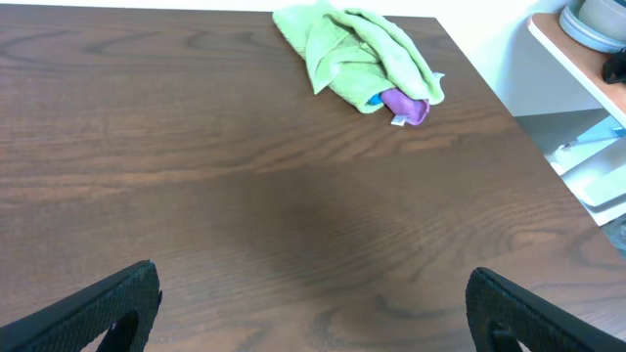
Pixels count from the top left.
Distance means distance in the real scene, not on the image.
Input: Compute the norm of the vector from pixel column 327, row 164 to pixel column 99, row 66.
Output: 347 millimeters
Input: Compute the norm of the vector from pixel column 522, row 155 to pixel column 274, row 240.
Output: 449 millimeters
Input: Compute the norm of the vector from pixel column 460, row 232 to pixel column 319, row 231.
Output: 195 millimeters
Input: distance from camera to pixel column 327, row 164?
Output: 434 millimeters
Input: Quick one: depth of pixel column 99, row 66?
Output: 440 millimeters
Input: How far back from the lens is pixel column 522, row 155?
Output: 533 millimeters
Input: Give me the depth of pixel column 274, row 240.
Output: 362 millimeters
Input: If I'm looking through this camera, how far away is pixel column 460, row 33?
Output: 832 millimeters
